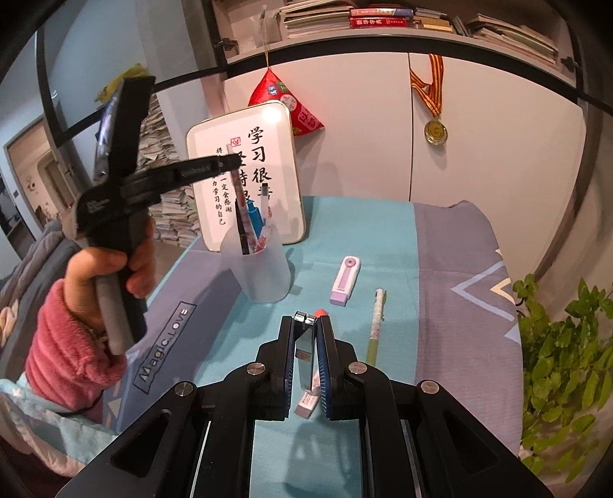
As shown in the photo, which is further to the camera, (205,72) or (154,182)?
(205,72)

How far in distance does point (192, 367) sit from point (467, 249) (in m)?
0.45

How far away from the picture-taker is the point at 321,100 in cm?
49.9

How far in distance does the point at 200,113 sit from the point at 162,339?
2.075 ft

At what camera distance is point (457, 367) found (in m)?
0.21

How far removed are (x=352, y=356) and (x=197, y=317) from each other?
11.67 inches

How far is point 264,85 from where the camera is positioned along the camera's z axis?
1.486 ft

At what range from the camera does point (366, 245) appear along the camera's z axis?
367 millimetres

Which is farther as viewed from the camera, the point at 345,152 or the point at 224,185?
the point at 345,152

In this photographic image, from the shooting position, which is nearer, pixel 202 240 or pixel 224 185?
pixel 224 185

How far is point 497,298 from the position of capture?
0.25 m

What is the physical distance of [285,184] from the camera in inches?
14.26

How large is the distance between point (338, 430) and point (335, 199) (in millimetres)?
415

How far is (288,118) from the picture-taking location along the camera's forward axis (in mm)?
324

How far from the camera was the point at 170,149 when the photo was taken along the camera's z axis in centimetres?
82.1

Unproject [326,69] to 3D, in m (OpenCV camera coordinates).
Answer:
(0.053, -0.467, 0.430)

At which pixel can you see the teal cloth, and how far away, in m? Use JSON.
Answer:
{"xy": [364, 236], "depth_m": 0.382}

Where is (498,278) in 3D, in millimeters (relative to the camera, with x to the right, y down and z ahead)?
(291, 25, 266)

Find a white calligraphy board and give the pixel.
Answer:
(245,176)
